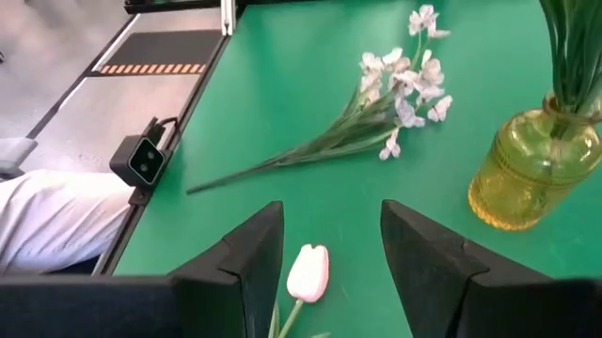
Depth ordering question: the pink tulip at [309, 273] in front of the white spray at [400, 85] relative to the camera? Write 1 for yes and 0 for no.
1
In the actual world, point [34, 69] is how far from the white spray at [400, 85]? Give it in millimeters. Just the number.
3102
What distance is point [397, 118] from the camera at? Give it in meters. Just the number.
0.362
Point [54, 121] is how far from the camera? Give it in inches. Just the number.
77.4
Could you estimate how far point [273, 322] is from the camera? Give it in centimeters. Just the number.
26.1
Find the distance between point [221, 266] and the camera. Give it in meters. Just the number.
0.062
